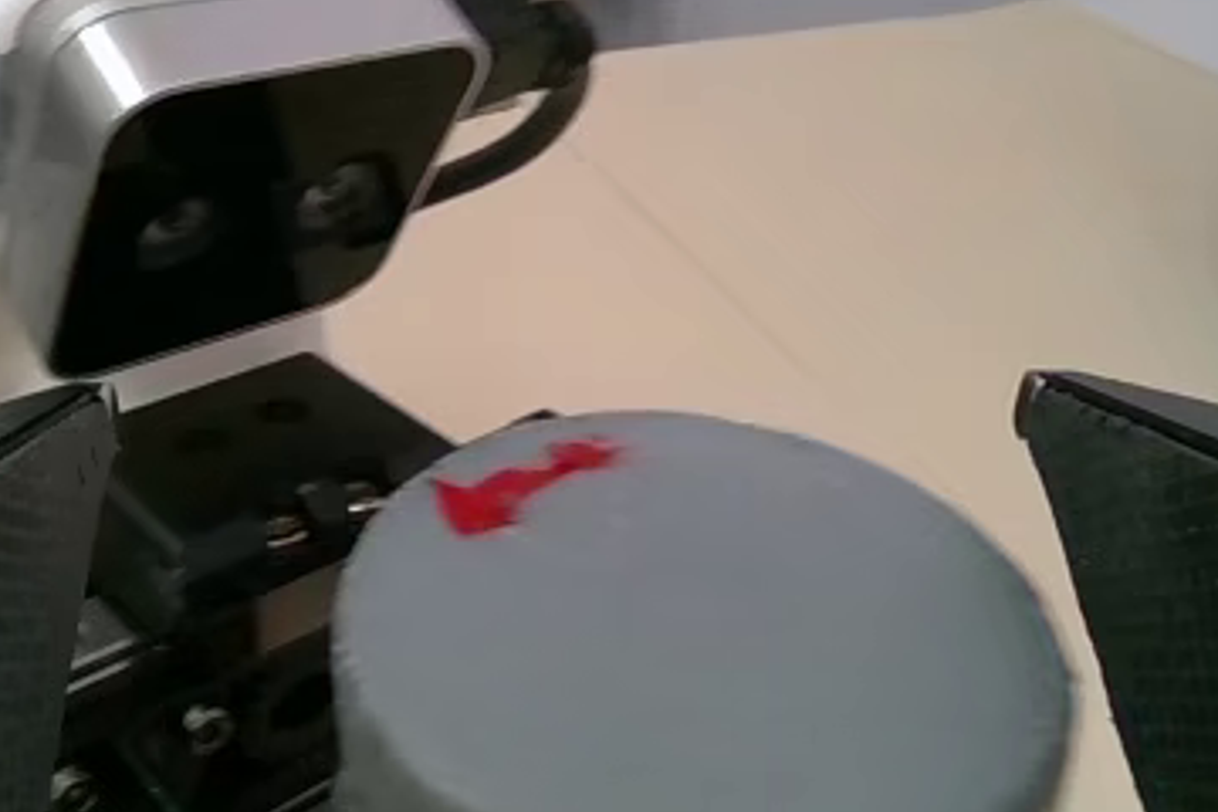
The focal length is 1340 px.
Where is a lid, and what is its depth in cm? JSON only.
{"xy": [705, 698], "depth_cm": 7.7}
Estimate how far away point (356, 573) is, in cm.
9.3
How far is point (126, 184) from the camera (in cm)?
11.3
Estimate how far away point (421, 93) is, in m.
0.127
